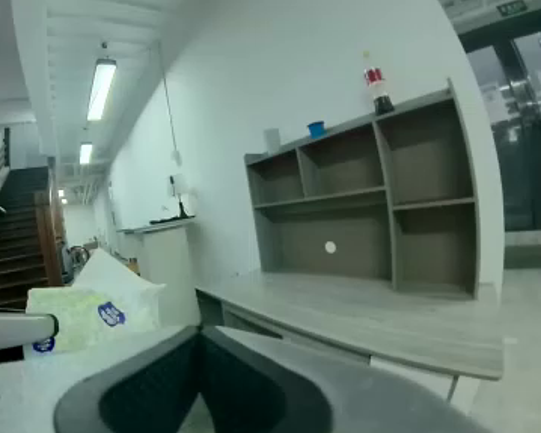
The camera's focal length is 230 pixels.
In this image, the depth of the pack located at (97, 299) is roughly 6.5 in.
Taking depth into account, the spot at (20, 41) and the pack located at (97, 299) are 93.4 in apart.
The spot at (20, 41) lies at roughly 31.6 in from the camera.
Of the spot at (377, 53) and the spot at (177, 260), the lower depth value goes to the spot at (377, 53).
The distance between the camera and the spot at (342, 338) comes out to 21.8 in.
